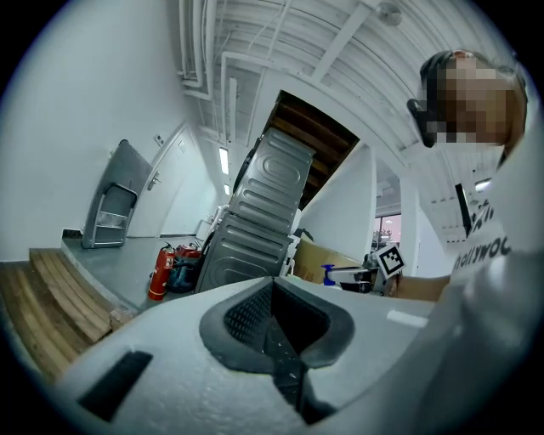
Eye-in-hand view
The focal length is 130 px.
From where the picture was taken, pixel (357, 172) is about 5.3 feet away.
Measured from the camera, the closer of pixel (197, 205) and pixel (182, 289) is pixel (182, 289).
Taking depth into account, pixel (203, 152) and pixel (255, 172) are 9.2 feet apart.
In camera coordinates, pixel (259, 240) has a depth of 2.8 feet.
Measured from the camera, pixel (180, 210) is 9.4 feet away.
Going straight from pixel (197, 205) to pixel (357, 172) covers 14.3 feet.
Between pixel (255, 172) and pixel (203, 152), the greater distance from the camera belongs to pixel (203, 152).
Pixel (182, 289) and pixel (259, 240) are 3.2 feet apart.
